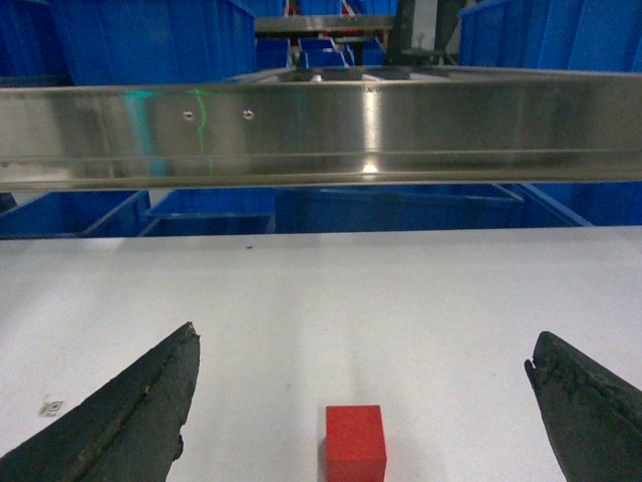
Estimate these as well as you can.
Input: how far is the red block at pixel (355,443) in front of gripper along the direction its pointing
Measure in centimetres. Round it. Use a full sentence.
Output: The forward distance from the fingertips along the gripper's pointing direction to the red block at pixel (355,443) is 7 centimetres.
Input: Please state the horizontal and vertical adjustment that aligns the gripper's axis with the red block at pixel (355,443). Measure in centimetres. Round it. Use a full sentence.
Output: The in-plane displacement from the gripper axis to the red block at pixel (355,443) amounts to 1 centimetre right and 14 centimetres down.
